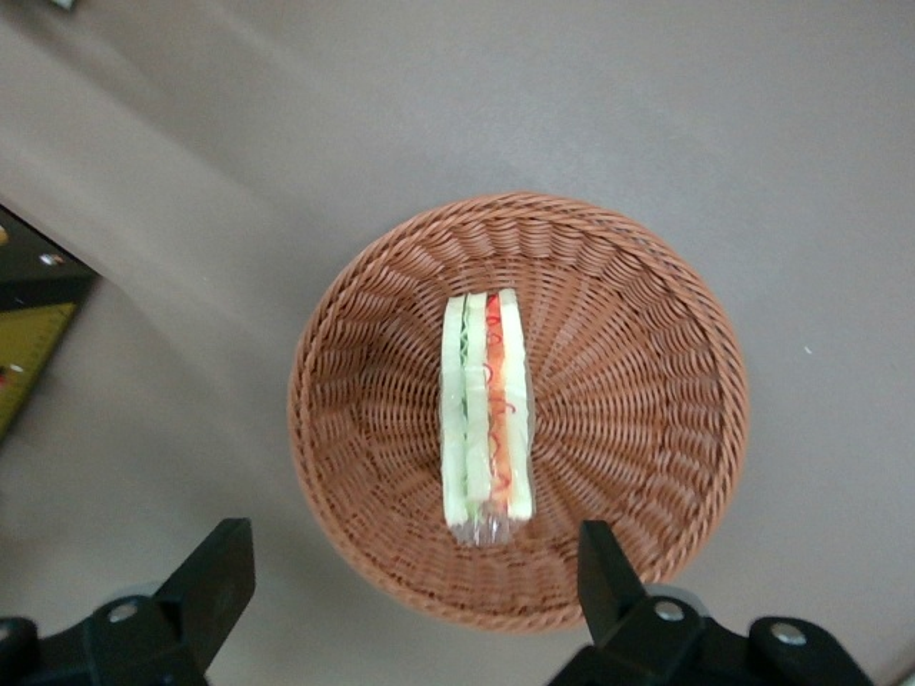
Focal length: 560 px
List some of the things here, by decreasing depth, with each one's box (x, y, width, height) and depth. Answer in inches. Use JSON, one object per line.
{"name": "brown wicker basket", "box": [289, 193, 459, 439], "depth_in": 15.1}
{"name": "wrapped sandwich", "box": [440, 289, 95, 257], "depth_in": 12.4}

